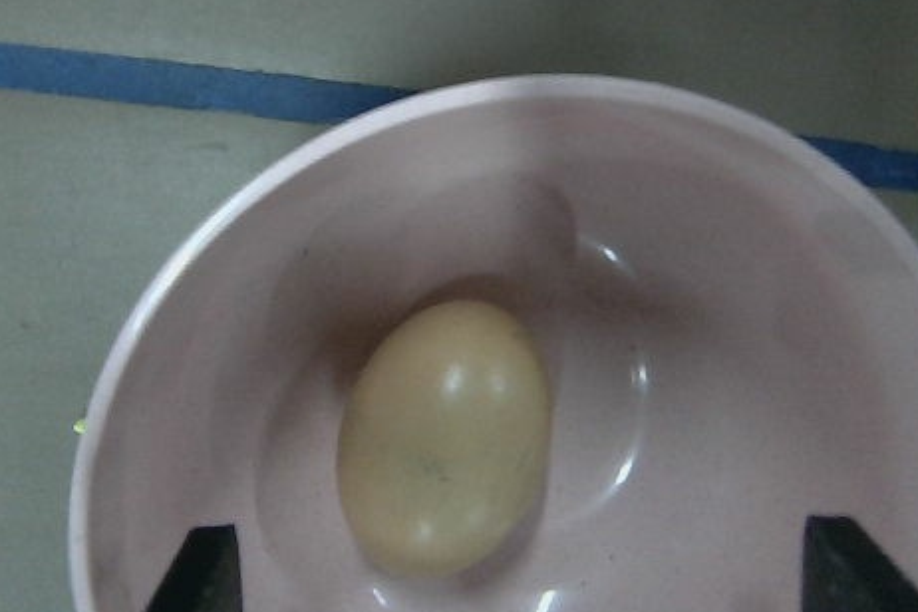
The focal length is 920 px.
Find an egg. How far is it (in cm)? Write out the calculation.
Pixel: (448, 412)
Opposite edges: (435, 575), (451, 303)
Apparent size = √((451 - 435)² + (575 - 303)²) = 272 px
Physical size ≈ 5.2 cm
Depth = focal length × physical size / apparent size = 920 × 5.2 / 272 = 17.6 cm
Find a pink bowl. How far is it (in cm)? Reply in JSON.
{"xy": [762, 362], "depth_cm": 18.6}
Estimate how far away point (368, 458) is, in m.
0.177
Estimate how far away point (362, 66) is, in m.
0.202
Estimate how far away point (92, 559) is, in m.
0.141
